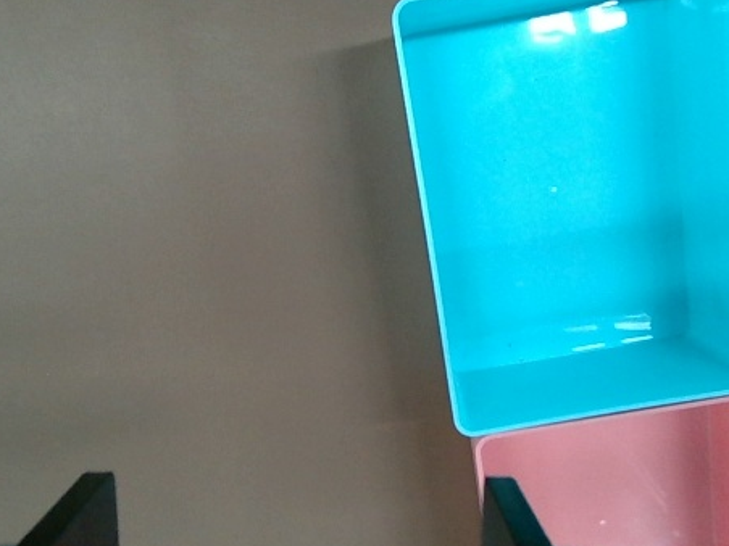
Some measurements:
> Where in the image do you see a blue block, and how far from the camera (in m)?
This photo doesn't show any blue block.
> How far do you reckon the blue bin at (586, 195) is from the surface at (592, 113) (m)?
approximately 0.069 meters
